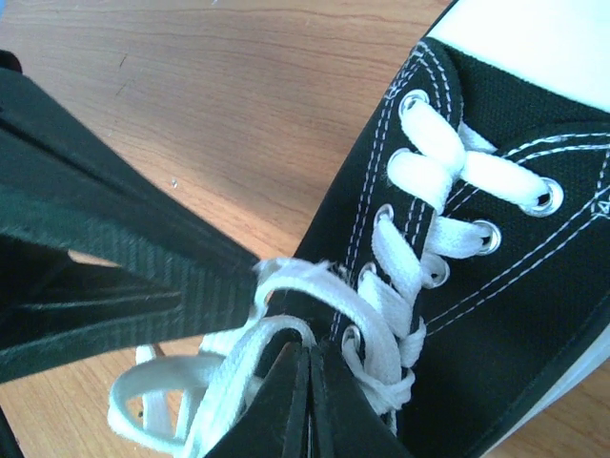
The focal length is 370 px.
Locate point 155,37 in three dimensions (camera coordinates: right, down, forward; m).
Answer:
(-0.106, -0.135, 0.262)

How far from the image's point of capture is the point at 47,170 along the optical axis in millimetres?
71

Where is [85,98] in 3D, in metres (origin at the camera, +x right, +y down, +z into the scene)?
(-0.178, -0.105, 0.299)

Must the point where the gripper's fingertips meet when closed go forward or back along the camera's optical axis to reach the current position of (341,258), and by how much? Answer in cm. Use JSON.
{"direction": "forward", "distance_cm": 1.9}

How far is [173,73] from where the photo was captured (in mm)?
240

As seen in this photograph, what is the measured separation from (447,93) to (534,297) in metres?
0.06

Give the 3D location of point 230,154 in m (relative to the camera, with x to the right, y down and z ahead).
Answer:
(-0.040, -0.039, 0.197)

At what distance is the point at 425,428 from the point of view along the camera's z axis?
0.326 feet

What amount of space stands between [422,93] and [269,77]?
4.40 inches

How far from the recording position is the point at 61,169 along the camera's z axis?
73 millimetres

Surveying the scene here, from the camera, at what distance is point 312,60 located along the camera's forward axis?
180 mm

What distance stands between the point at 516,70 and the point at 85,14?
38.2cm

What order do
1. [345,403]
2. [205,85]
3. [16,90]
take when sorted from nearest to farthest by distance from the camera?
[345,403], [16,90], [205,85]

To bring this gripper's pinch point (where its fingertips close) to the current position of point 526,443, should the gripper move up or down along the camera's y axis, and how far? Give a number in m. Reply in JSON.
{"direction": "down", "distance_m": 0.029}

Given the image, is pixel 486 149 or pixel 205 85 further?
pixel 205 85

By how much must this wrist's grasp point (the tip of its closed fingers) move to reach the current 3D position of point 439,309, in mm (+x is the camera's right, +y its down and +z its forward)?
(36, -11, 8)

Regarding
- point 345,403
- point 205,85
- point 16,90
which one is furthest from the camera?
point 205,85

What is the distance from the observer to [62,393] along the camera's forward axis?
9.17 inches

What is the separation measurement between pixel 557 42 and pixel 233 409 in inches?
4.46

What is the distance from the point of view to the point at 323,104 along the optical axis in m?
0.17

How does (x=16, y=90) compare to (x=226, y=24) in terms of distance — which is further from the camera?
(x=226, y=24)

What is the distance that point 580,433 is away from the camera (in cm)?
10.2

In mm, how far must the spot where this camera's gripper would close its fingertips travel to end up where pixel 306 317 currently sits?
17

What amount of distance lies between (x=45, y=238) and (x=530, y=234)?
0.347ft

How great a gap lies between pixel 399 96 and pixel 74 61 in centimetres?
33.4

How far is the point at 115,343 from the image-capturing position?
0.276 feet
